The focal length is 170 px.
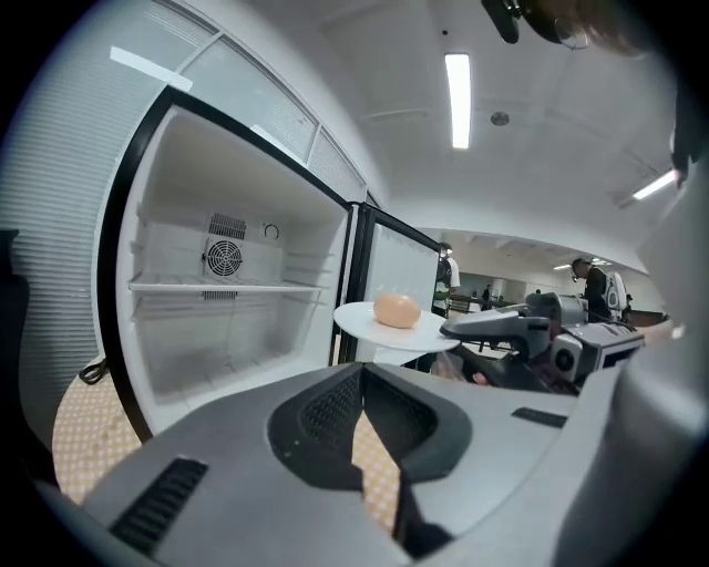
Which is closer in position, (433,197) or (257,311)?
(257,311)

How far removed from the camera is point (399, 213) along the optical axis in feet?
9.685

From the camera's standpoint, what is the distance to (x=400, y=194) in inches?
114.82

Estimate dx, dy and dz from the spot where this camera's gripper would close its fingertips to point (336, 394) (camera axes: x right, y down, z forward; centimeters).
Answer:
(-1.9, 0.5, -3.2)

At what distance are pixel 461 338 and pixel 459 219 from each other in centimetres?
311.2

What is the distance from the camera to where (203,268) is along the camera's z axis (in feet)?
0.956

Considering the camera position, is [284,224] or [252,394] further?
[284,224]

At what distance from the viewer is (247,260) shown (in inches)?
15.19

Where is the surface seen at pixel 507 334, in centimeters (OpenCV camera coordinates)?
(14.3, 5.0, 12.3)

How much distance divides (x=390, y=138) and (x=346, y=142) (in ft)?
4.783

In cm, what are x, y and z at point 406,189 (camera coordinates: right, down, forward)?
(93.7, -176.3, 286.9)

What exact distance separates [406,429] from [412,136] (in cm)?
350.2

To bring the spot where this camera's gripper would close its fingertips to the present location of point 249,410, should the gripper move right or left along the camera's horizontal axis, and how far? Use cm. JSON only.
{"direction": "left", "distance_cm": 5.2}

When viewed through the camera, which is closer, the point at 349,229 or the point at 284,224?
the point at 349,229

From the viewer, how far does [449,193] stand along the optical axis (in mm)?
2548

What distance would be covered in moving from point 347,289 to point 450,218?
9.711ft

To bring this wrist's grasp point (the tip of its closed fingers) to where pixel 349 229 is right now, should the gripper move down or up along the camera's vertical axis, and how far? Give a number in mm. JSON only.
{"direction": "up", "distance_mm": 183}

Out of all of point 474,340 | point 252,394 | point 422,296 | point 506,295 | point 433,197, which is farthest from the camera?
point 506,295

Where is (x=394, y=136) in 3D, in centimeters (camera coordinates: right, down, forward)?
(66.5, -253.5, 232.1)

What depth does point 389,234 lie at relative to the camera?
0.435 metres

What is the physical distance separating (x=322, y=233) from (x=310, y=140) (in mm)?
1358

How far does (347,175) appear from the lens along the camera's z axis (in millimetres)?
1727

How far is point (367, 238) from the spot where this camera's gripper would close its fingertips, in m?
0.316

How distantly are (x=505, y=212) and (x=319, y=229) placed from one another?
3.302m

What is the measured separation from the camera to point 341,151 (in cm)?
151.6

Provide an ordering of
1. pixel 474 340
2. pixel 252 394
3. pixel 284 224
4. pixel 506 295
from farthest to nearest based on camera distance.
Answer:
pixel 506 295, pixel 284 224, pixel 474 340, pixel 252 394

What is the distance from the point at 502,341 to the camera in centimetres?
12.5
